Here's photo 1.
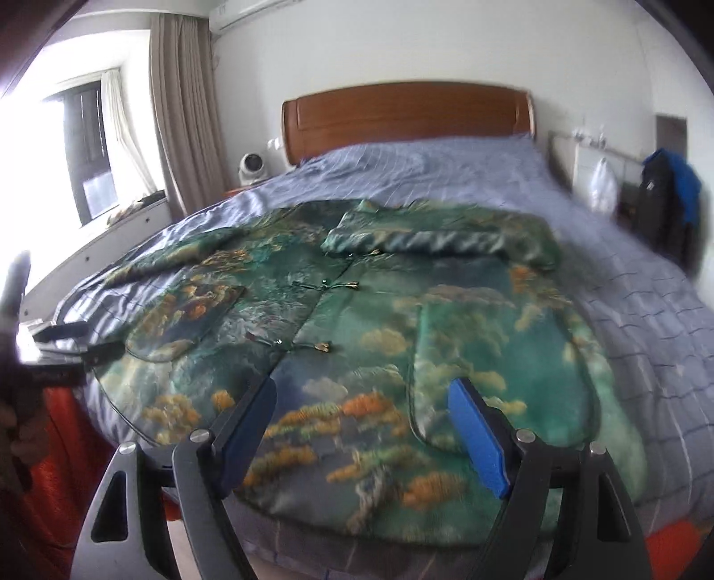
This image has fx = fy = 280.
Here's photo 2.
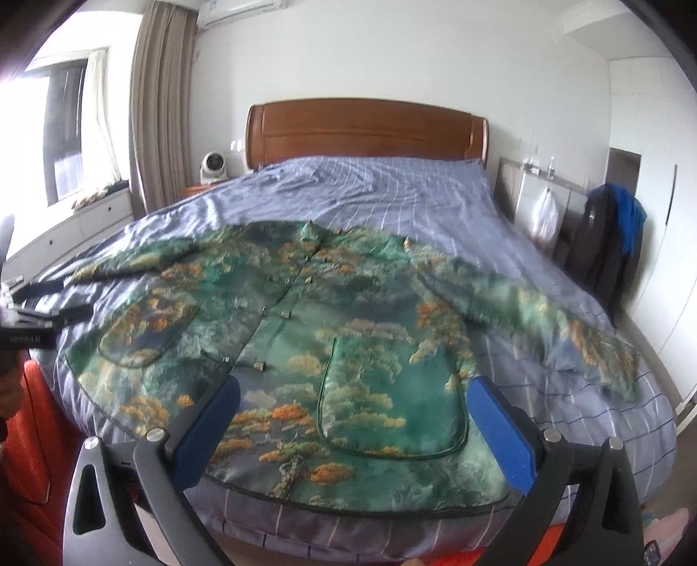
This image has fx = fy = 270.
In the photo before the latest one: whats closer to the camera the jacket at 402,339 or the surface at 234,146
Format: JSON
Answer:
{"estimate": "jacket at 402,339"}
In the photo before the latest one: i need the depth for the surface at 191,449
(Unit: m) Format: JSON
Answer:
{"estimate_m": 0.060}
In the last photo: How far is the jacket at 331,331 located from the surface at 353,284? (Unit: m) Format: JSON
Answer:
{"estimate_m": 0.120}
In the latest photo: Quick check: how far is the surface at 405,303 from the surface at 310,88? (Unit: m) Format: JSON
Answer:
{"estimate_m": 1.991}
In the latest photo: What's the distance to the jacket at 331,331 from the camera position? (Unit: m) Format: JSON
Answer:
{"estimate_m": 0.306}
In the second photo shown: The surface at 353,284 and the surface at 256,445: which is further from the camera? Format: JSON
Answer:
{"estimate": "surface at 353,284"}
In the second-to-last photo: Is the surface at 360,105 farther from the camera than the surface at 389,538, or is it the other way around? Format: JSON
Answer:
{"estimate": "surface at 360,105"}
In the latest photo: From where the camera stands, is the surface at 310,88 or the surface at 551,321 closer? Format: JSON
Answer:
{"estimate": "surface at 551,321"}
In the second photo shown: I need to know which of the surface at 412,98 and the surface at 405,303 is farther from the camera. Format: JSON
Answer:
{"estimate": "surface at 412,98"}
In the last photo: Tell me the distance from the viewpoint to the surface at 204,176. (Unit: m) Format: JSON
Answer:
{"estimate_m": 1.776}
